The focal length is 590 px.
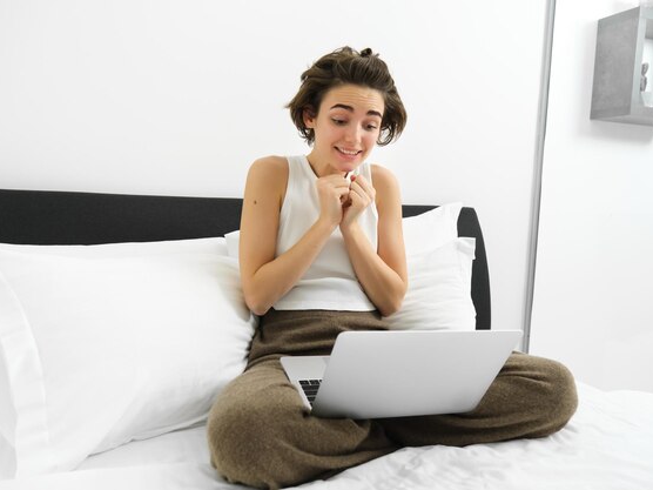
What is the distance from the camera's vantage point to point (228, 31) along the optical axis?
1.65 m

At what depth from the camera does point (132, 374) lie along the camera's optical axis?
103 cm

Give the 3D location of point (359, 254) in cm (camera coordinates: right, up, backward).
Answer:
(8, -2, -132)

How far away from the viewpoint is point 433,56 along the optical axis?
1915 mm

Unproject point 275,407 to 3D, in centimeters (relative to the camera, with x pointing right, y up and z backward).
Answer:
(-8, -26, -93)

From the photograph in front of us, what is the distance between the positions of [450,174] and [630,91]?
68cm

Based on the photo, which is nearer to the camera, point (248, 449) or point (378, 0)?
point (248, 449)

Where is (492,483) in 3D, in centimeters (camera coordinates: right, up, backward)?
(25, -36, -88)

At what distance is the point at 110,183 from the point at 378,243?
72 centimetres

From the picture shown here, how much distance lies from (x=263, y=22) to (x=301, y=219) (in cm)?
67

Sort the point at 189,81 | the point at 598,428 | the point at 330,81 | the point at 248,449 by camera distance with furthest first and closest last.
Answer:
1. the point at 189,81
2. the point at 330,81
3. the point at 598,428
4. the point at 248,449

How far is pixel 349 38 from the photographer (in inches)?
70.5

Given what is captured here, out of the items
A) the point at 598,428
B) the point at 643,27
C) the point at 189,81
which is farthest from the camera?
the point at 643,27

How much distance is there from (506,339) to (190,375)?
579mm

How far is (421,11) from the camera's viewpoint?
188 cm

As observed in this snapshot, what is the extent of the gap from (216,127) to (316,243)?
0.59 metres

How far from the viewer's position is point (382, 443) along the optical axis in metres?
1.03

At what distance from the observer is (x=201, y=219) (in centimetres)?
159

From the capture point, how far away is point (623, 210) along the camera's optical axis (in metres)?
2.25

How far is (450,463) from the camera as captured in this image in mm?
959

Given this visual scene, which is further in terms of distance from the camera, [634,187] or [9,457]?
[634,187]

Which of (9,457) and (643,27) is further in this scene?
(643,27)

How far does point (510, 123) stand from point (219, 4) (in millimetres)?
1064
